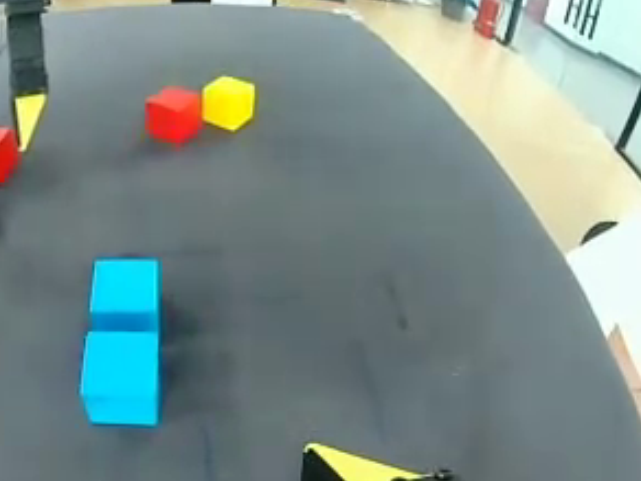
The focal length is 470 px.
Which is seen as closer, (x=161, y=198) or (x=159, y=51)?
(x=161, y=198)

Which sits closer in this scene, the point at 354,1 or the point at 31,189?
the point at 31,189

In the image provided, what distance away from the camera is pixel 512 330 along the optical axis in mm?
273

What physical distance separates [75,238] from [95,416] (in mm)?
119

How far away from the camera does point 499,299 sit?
28.9 cm

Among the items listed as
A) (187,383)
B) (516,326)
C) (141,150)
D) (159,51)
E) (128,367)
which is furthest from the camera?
(159,51)

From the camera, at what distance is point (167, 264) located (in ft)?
0.795

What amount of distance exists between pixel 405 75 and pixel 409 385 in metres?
0.395

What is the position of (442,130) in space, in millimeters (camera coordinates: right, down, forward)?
(124, -105, 436)

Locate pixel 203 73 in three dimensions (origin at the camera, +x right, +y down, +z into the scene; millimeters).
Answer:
(-104, -163, 421)

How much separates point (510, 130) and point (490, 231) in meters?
2.403

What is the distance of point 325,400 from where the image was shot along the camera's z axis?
0.683 ft

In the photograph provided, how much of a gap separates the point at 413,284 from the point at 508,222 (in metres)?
0.130

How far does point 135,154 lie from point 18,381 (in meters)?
0.187

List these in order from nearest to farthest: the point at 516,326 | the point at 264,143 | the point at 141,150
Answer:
the point at 516,326, the point at 141,150, the point at 264,143

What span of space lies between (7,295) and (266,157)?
204mm

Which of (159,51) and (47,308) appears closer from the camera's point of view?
(47,308)

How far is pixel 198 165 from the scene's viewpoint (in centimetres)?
31.3

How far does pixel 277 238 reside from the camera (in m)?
0.277

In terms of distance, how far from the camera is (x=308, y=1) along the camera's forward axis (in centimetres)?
343.6

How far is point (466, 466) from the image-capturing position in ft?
0.661

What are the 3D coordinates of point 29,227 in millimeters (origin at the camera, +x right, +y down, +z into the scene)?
(-171, -11, 237)

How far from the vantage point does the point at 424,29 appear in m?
3.533
